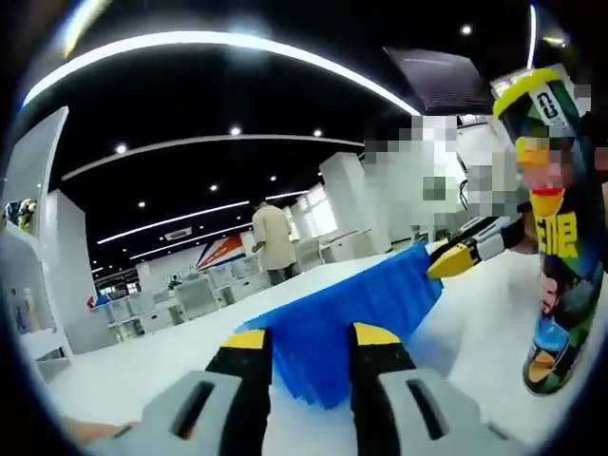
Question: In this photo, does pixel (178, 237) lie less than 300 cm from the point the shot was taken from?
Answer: No

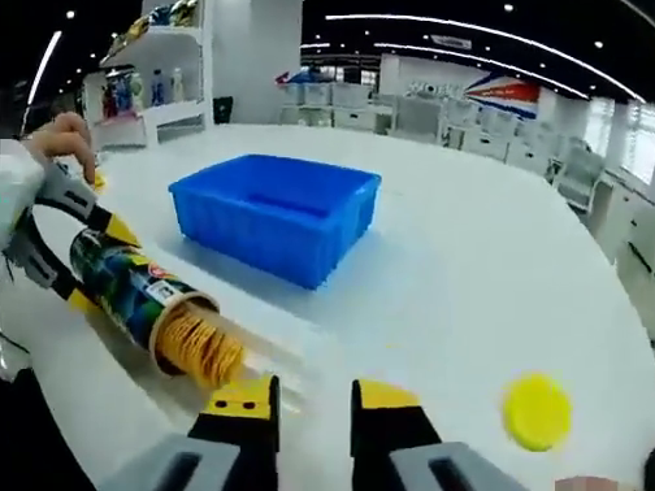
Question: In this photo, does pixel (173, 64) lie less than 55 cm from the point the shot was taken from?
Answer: No

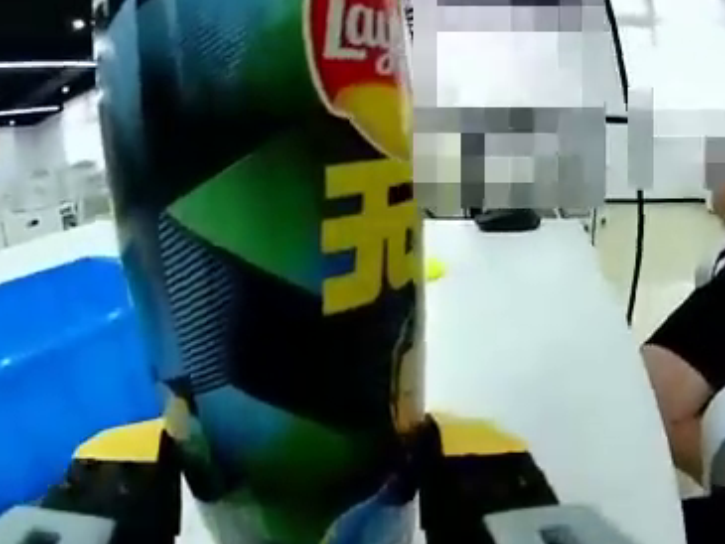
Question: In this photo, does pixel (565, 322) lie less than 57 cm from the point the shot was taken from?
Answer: Yes

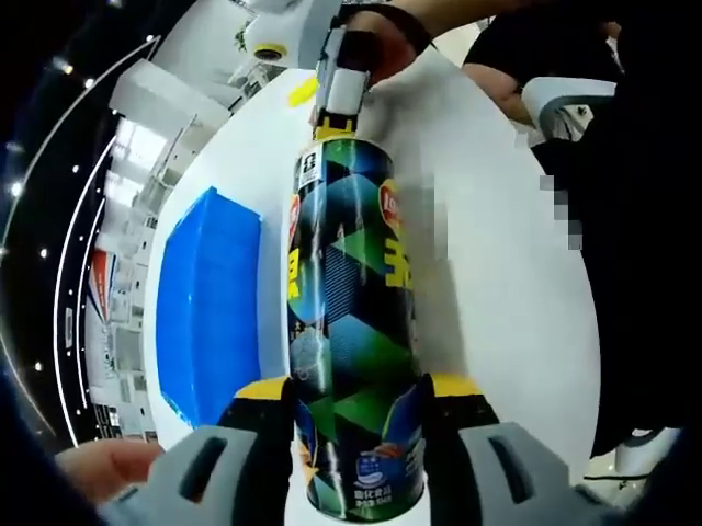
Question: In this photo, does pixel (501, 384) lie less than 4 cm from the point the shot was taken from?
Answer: No

